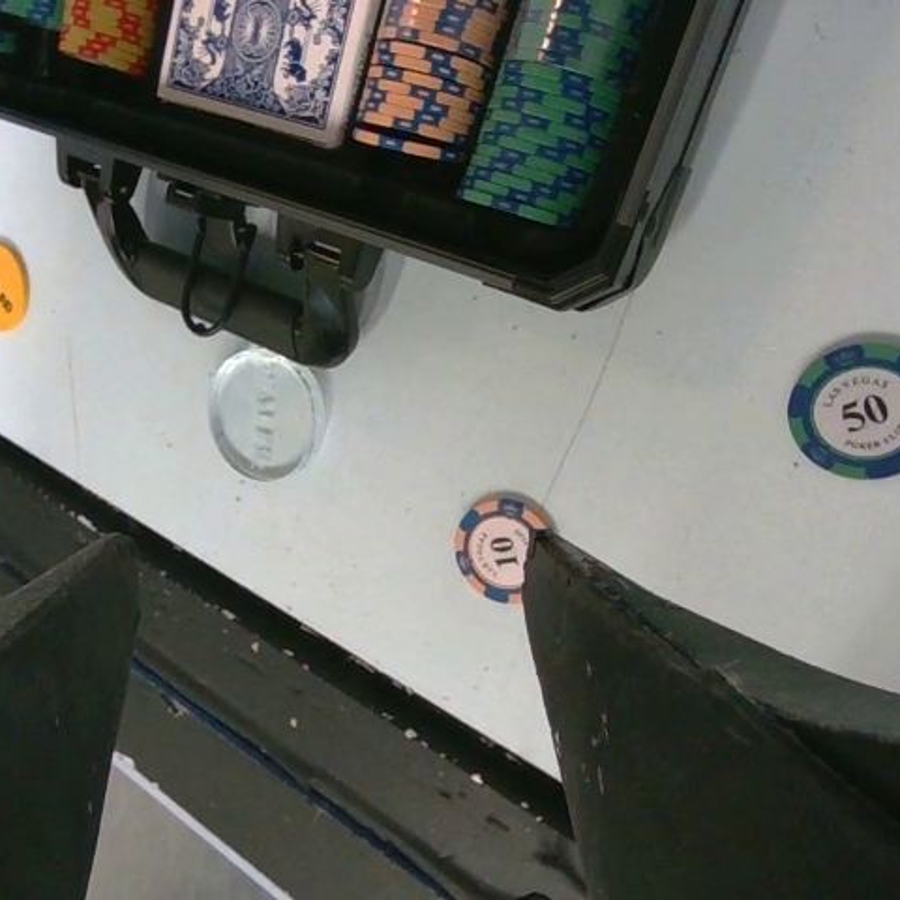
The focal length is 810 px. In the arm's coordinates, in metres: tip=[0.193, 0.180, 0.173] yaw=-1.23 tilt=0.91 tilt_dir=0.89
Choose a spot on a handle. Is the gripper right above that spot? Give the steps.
Handle: at (300, 327)
Going straight down, the gripper lands at: (589, 448)
Error right in the picture ≈ -0.105 m
Error up in the picture ≈ 0.042 m
Picture right, in the arm's axes = (cos(yaw), sin(yaw)) = (cos(-1.23), sin(-1.23)) = (0.334, -0.942)
Picture up, in the arm's axes = (-sin(yaw), cos(yaw)) = (0.942, 0.334)
Move = error right · picture right + error up · picture up = -0.105 · (0.334, -0.942) + 0.042 · (0.942, 0.334) = (0.004, 0.113) m
Target = tip + move = (0.193, 0.180) + (0.004, 0.113) = (0.197, 0.293) m
Length of the move = √(0.004² + 0.113²) = 0.113 m
Lined up (within 0.02 m)? 0.113 ≥ 0.02, so no
